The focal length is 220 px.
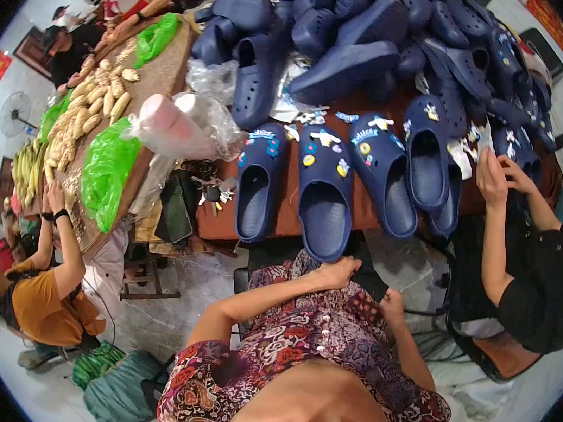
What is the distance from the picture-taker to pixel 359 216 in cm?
48.2

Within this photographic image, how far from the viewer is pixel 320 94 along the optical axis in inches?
18.91

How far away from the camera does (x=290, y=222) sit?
1.652ft

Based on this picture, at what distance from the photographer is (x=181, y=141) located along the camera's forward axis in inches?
16.70

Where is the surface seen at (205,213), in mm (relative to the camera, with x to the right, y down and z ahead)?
(-193, 6, 530)

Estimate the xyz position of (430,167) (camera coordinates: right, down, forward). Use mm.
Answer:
(315, -92, 373)

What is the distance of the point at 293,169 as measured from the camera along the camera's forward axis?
0.517 m

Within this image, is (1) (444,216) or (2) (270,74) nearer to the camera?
(1) (444,216)

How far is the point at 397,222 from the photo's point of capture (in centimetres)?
42.8

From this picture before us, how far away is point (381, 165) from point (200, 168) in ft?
1.453

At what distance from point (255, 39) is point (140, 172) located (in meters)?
0.446

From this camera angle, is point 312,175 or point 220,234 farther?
point 220,234

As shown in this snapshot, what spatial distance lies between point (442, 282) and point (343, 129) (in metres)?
0.777

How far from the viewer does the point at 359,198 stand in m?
0.482

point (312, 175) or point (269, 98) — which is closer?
point (312, 175)

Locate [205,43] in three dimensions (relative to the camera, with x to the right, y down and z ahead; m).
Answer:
(-0.208, -0.452, 0.429)

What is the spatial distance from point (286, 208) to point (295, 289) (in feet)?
0.610

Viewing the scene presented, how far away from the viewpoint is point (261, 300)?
0.418 meters

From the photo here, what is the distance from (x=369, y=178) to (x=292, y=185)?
0.592 feet

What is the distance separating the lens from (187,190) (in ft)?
1.736

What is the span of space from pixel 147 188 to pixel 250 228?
0.321 m
